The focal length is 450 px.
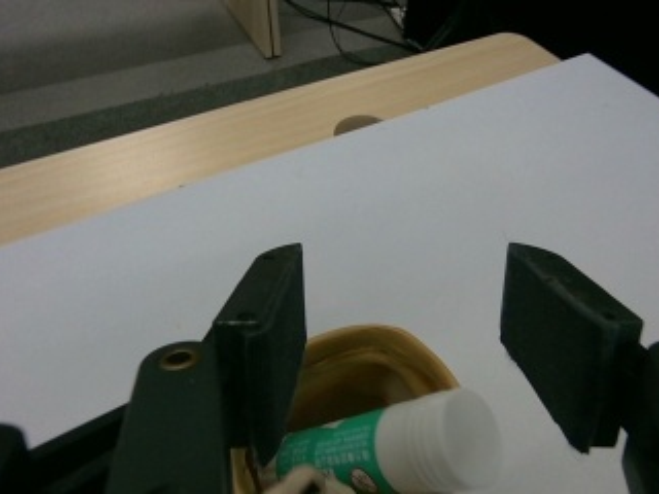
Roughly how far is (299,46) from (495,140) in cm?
151.4

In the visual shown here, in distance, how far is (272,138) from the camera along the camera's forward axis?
1.198 feet

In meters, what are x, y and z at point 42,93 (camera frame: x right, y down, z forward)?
(-0.898, -0.483, 1.482)

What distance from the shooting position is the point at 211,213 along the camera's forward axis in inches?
11.52

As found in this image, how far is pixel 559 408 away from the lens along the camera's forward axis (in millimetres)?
81

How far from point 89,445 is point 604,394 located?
0.081 metres

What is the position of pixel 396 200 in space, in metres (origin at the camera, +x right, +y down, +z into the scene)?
(0.046, -0.031, 0.298)

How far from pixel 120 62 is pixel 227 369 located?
1.800 metres

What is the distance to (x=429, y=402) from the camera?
123mm

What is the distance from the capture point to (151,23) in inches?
69.38

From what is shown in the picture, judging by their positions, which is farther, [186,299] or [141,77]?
[141,77]

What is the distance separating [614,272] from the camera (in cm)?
26.0

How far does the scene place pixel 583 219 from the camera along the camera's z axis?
28.8cm

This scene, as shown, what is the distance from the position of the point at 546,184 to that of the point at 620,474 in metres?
0.190

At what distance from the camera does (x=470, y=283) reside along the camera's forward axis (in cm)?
25.8

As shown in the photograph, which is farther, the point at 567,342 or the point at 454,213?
the point at 454,213

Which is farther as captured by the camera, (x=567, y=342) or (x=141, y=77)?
(x=141, y=77)
